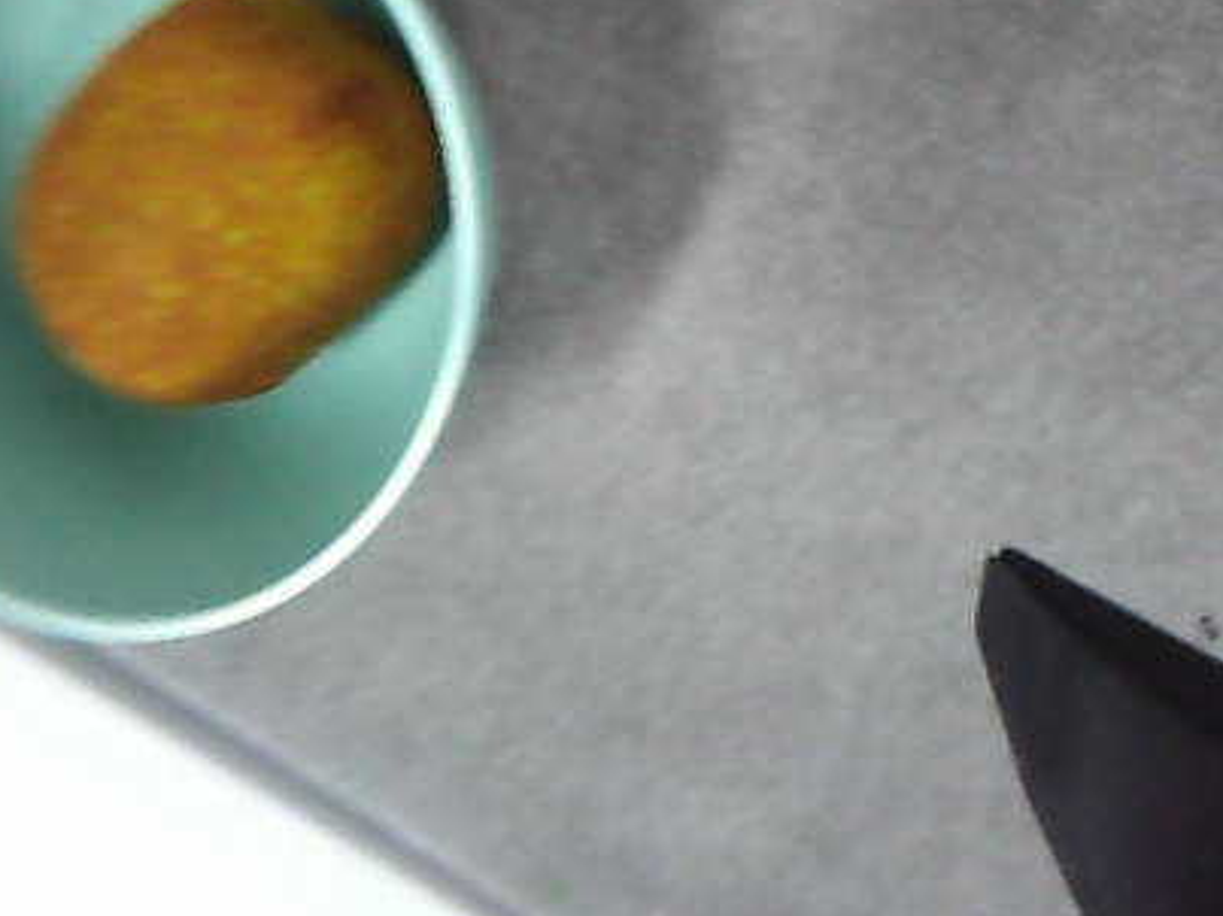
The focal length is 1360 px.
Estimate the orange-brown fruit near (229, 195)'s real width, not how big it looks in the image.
0.070 m
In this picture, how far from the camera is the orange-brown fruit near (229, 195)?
0.196 m
